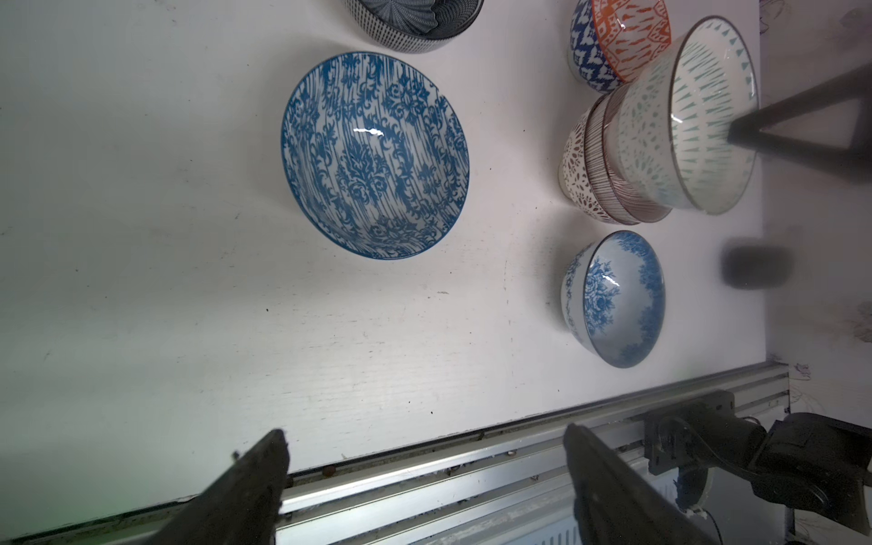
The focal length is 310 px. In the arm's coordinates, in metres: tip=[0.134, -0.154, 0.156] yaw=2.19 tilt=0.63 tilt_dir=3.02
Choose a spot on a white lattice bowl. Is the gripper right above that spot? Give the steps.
White lattice bowl: at (578, 174)
Going straight down, the gripper lands at: (344, 336)
Error right in the picture ≈ 0.191 m
Error up in the picture ≈ 0.123 m
Picture right, in the arm's axes = (cos(yaw), sin(yaw)) = (cos(2.19), sin(2.19)) = (-0.580, 0.814)
Picture up, in the arm's axes = (-sin(yaw), cos(yaw)) = (-0.814, -0.580)
Move = error right * picture right + error up * picture up = 0.191 * (-0.580, 0.814) + 0.123 * (-0.814, -0.580) = (-0.211, 0.084) m
Goal = tip + move = (0.134, -0.154) + (-0.211, 0.084) = (-0.077, -0.070) m
Distance to move = sqrt((-0.211)^2 + 0.084^2) = 0.227 m
Lined up (within 0.02 m)? 0.227 >= 0.02, so no
